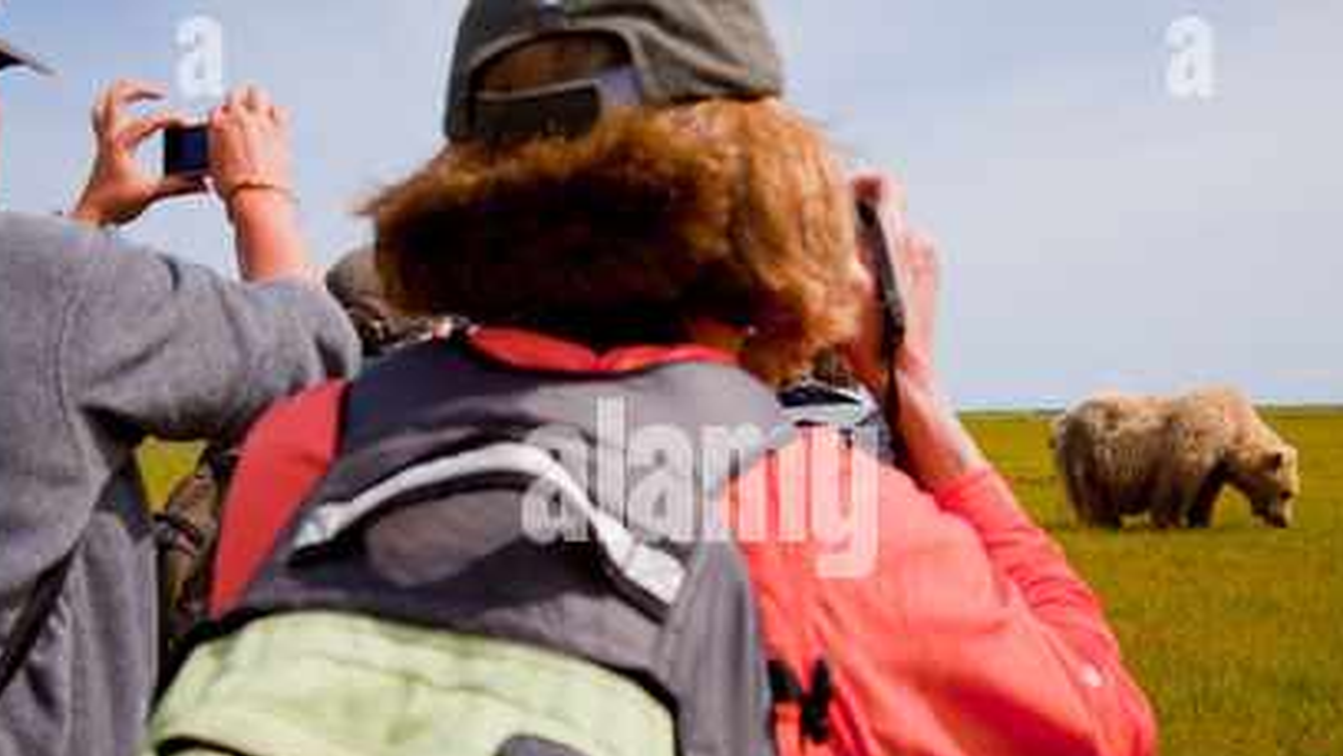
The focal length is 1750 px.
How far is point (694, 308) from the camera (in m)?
1.06
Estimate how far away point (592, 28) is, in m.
1.05
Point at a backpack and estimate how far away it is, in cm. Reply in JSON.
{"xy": [476, 718], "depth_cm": 90.6}
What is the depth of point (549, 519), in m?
0.95
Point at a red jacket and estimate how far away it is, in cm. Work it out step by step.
Pixel: (852, 595)
Edges: (272, 411), (1156, 741)
Apparent size = sqrt((1156 - 272)**2 + (741 - 411)**2) = 944 px
Real size ~ 55.0 cm
Distance = focal length * real size / apparent size = 1750 * 55.0 / 944 = 102.0 cm
